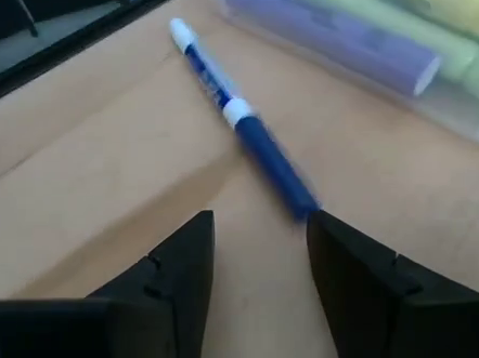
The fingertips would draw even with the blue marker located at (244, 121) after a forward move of 4.1 centimeters.
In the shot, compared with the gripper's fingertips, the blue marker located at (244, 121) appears higher.
